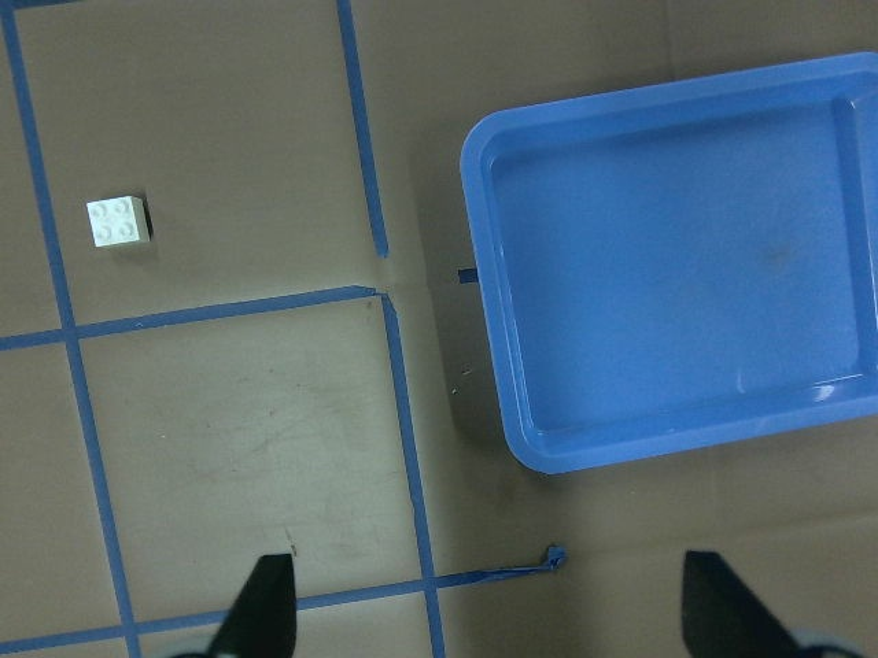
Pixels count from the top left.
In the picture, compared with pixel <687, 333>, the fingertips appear lower.
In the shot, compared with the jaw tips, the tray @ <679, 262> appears higher.
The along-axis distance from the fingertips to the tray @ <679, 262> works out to 13.5in.
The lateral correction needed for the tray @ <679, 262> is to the right.
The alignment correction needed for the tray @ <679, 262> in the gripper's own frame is 6.8in to the right and 3.0in up.
